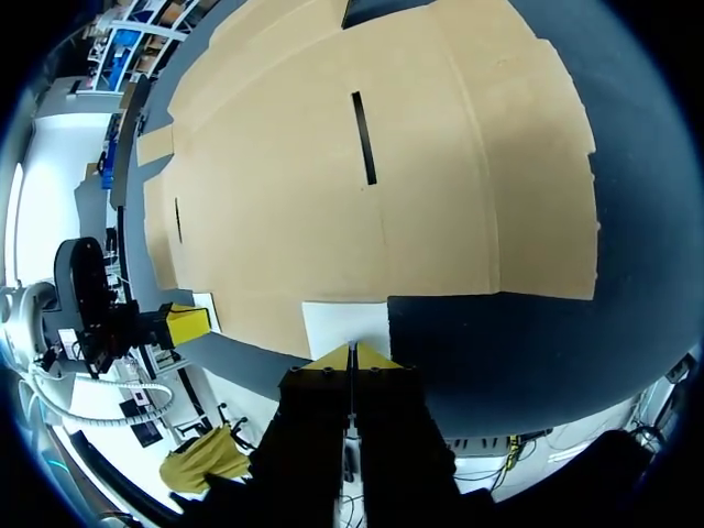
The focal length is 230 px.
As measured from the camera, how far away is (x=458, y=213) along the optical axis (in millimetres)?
77

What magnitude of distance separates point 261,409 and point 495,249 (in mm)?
2032

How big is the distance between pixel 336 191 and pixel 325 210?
0.010 metres

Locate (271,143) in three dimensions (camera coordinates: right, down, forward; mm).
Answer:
(-48, -69, 115)

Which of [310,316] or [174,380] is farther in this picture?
[174,380]

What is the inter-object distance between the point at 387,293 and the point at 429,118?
74 mm

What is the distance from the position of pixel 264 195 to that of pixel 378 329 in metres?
0.094

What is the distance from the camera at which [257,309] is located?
133mm

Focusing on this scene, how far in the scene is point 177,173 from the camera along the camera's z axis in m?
0.182

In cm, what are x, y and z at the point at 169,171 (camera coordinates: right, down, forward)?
(-21.9, -11.1, 19.4)

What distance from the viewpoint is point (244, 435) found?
182.5 centimetres

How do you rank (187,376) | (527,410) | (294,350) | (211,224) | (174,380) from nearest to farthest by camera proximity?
(527,410)
(294,350)
(211,224)
(174,380)
(187,376)

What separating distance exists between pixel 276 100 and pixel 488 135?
119mm

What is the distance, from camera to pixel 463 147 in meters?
0.072

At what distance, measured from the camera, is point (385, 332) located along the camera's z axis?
9.7 centimetres

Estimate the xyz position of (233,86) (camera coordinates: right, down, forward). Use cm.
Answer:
(-9.8, -14.5, 12.8)

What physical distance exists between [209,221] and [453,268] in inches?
6.63

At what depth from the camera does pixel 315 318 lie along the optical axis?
0.113 metres

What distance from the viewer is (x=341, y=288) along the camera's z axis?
10.4 cm

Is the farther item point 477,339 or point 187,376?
point 187,376

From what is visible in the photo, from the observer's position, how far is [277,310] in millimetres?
125

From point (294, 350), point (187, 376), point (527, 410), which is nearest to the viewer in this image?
point (527, 410)

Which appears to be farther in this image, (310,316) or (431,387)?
(310,316)
